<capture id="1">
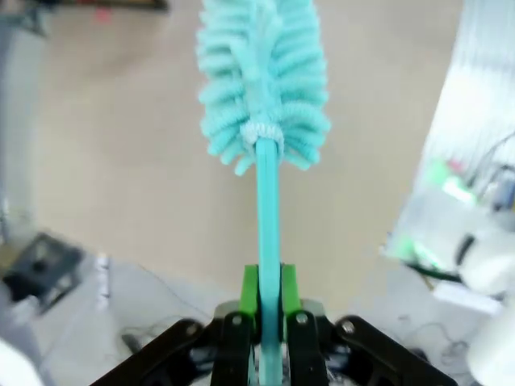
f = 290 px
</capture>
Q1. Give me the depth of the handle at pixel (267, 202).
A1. 12.6 cm

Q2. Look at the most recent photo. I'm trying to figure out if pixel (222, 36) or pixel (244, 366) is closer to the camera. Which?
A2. Pixel (244, 366)

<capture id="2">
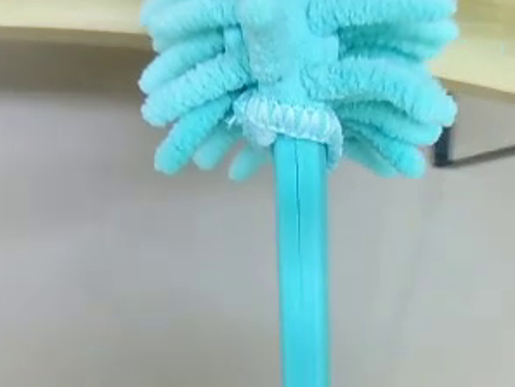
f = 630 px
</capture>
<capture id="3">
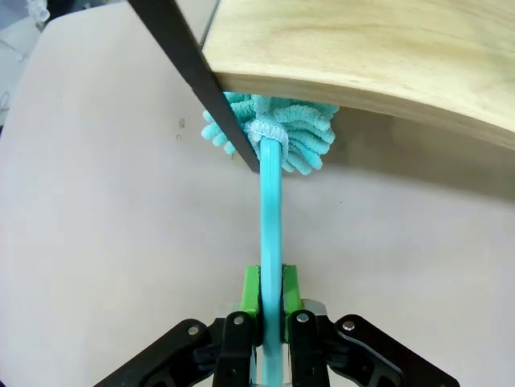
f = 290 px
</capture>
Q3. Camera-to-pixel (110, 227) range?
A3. 25.6 cm

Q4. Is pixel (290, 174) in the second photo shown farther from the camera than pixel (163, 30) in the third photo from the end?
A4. No

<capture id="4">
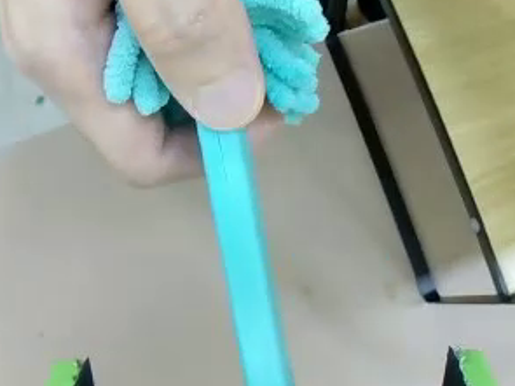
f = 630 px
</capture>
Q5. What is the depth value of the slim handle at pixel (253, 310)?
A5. 13.9 cm

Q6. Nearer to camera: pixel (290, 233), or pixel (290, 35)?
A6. Pixel (290, 35)

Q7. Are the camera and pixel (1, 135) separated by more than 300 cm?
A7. No

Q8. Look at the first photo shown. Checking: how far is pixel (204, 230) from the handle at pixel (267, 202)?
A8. 31.7 cm

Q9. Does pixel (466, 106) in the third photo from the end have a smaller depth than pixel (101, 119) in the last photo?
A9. No

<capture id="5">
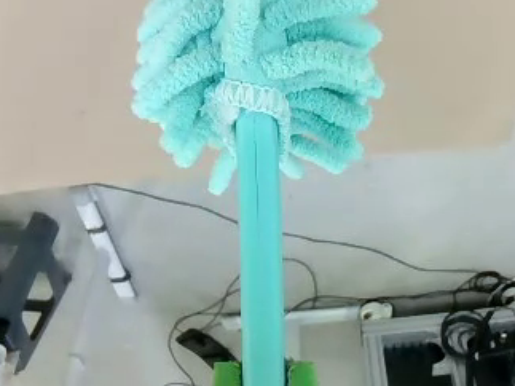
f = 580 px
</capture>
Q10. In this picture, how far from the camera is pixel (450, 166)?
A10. 155.8 cm

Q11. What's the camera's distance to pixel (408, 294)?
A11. 190.6 cm

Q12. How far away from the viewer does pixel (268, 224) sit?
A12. 12.7 cm

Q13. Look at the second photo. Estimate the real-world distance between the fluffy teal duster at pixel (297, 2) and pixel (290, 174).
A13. 3.5 cm

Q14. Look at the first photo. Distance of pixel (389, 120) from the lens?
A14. 36.7 cm

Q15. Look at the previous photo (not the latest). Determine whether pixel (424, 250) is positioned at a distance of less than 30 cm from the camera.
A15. No

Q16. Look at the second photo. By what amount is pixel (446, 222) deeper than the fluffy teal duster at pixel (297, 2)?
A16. 23.6 cm

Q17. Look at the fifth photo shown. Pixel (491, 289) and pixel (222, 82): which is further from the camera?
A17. Pixel (491, 289)

